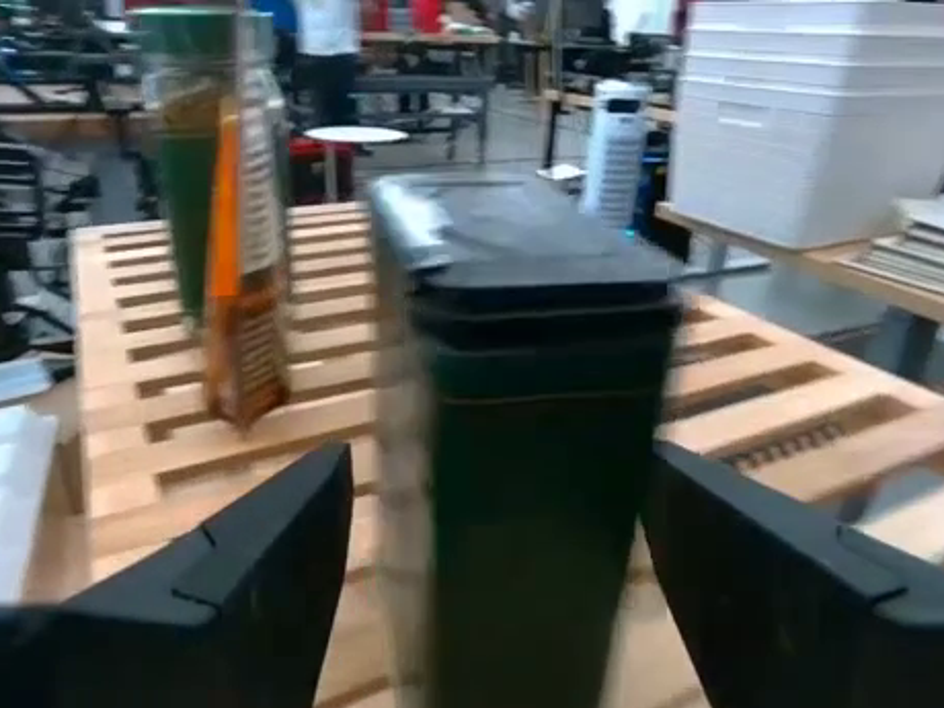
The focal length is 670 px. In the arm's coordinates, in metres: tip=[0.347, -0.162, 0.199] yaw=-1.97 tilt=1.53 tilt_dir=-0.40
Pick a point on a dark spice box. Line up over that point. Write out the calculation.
Dark spice box: at (528, 440)
Spot straight below the gripper: (498, 480)
Gap right in the image ≈ 0.000 m
Gap up in the image ≈ -0.024 m, after correcting for the viewing angle (in raw pixels, the point is above the landing spot)
Image right, in the arm's axes = (cos(yaw), sin(yaw)) = (cos(-1.97), sin(-1.97)) = (-0.389, -0.921)
Image up, in the arm's axes = (-sin(yaw), cos(yaw)) = (0.921, -0.389)
Move = gap right × image right + gap up × image up = 0.000 × (-0.389, -0.921) + (-0.024) × (0.921, -0.389) = (-0.022, 0.009) m
Goal = tip + move = (0.347, -0.162) + (-0.022, 0.009) = (0.325, -0.153) m
Distance to move = √((-0.022)² + 0.009²) = 0.024 m
Already lined up (within 0.02 m)? 0.024 ≥ 0.02, so no
